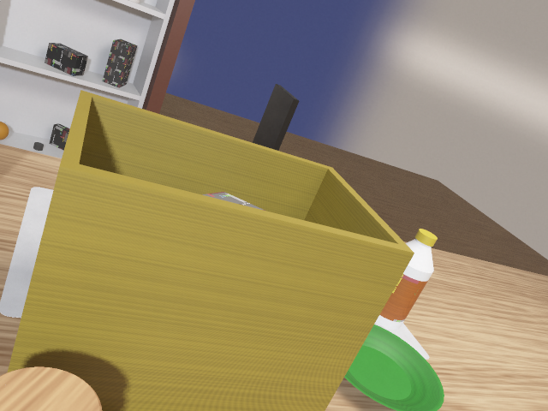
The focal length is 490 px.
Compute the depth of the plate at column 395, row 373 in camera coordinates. roughly 65.1 centimetres
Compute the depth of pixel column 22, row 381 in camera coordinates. roughly 30.8 centimetres
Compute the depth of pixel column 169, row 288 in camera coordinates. roughly 38.5 centimetres
